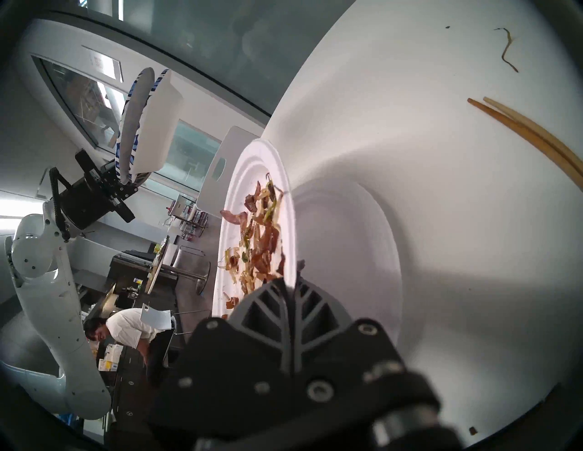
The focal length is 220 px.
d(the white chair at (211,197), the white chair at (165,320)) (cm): 189.9
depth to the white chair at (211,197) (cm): 102.1
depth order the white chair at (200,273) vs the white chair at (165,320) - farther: white chair at (200,273)
